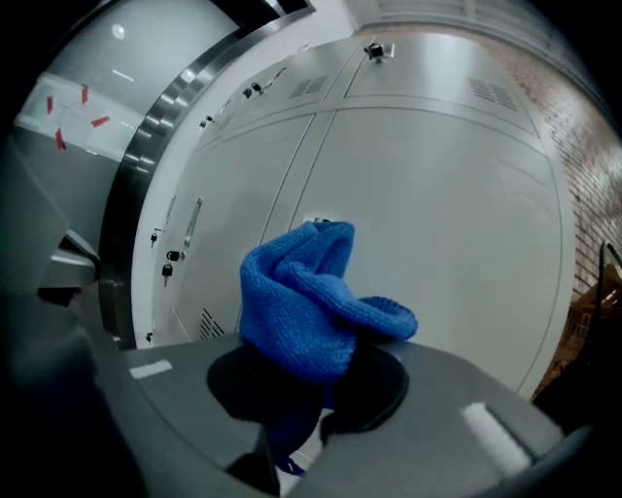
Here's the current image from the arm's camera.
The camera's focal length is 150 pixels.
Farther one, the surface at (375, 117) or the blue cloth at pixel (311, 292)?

surface at (375, 117)

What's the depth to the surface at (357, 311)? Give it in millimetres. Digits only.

63

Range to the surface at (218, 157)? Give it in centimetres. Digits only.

26.6

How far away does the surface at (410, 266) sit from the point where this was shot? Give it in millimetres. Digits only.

90

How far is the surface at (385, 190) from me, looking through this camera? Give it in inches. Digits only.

4.2

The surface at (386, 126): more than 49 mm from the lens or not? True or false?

true

